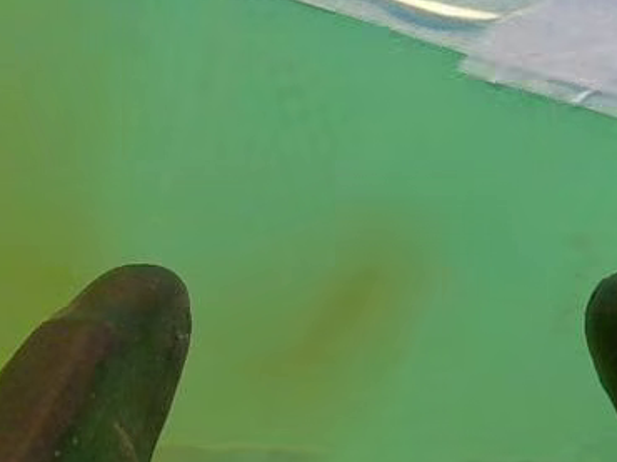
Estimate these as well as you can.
Checking: how far is the spot at pixel x=437, y=297 from my camera right now?
(A) 121 millimeters
(B) 256 millimeters
(C) 176 millimeters
C

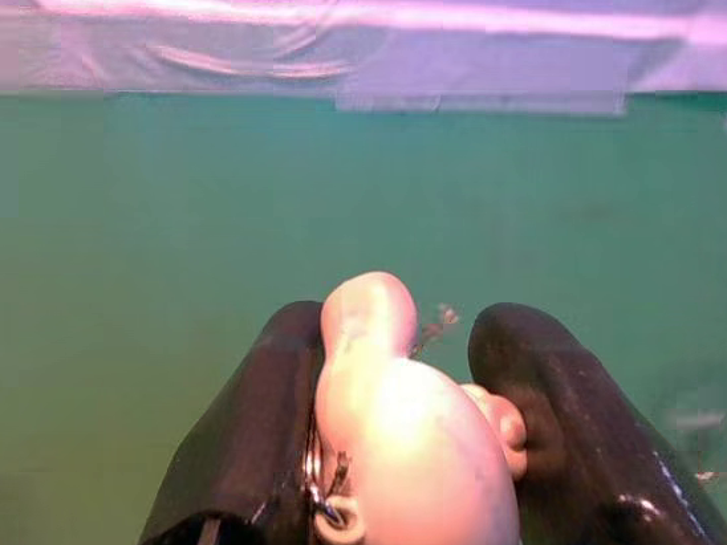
Checking: how far is the spot at pixel x=414, y=446 from my camera right now?
(A) 59 millimeters
(B) 129 millimeters
A

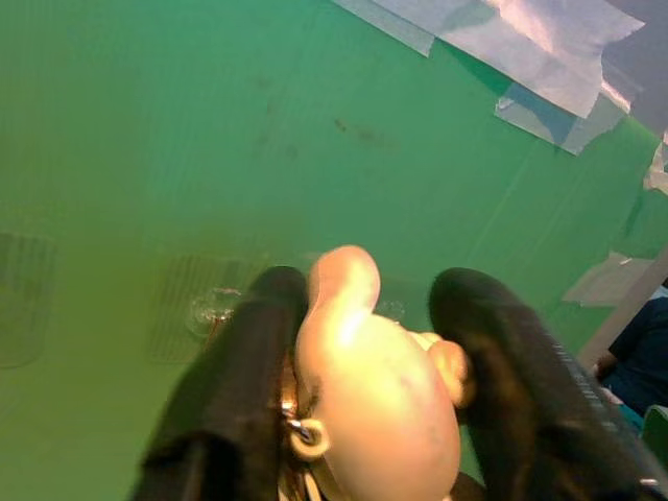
Checking: how far is the spot at pixel x=405, y=186 from my camera right now?
(A) 907 millimeters
(B) 426 millimeters
(C) 1934 millimeters
(D) 200 millimeters
D

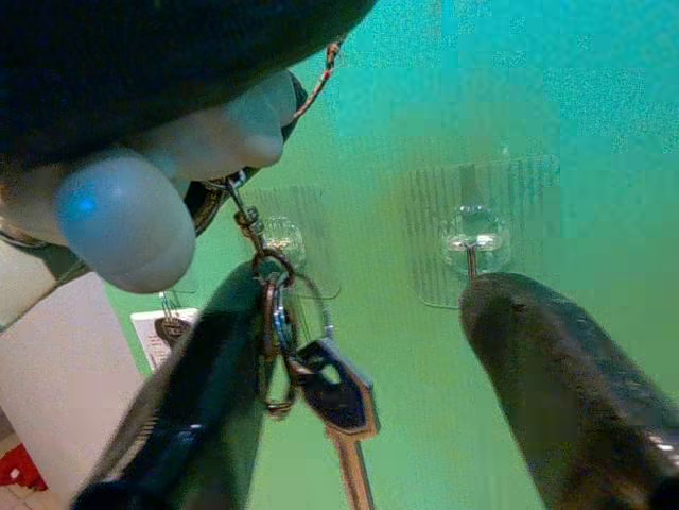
Checking: how far is the spot at pixel x=551, y=293 from my camera right now?
(A) 79 millimeters
(B) 168 millimeters
(C) 37 millimeters
(D) 356 millimeters
A

